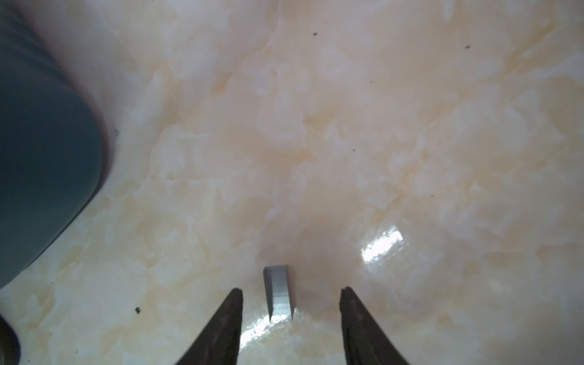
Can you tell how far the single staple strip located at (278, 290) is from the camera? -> Roughly 11.5 cm.
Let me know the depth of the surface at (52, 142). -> Looks like 9.6 cm.
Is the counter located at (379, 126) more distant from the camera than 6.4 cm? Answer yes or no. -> yes
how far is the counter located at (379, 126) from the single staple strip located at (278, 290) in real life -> That's roughly 10.0 cm.
